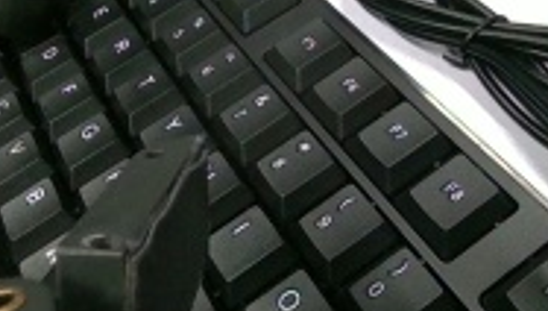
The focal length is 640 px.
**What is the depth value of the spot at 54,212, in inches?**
6.2 inches.

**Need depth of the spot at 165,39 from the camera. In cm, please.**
18.0 centimeters.

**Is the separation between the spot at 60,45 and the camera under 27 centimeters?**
Yes.

